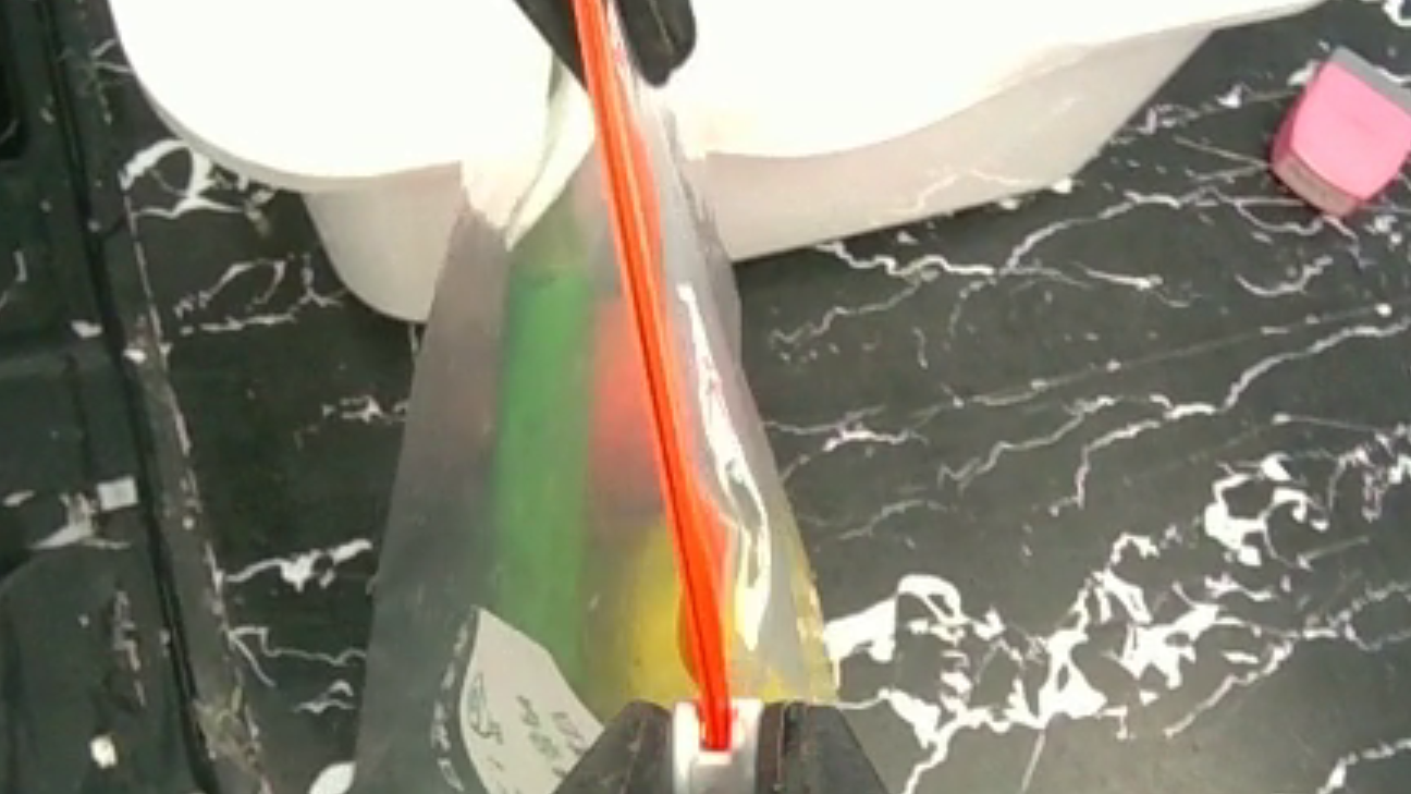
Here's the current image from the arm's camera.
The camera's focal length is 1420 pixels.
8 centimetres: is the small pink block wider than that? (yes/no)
No
